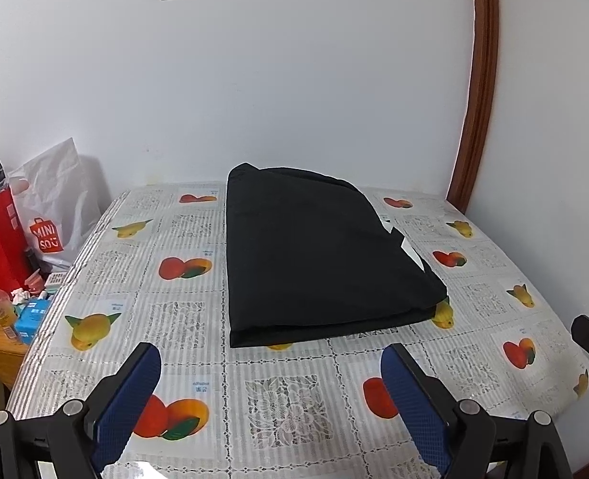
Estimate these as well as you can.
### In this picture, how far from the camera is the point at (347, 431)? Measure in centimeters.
22.4

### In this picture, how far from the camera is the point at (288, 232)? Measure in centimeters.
41.1

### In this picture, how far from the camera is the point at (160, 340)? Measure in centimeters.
29.4

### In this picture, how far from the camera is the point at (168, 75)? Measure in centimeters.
54.0

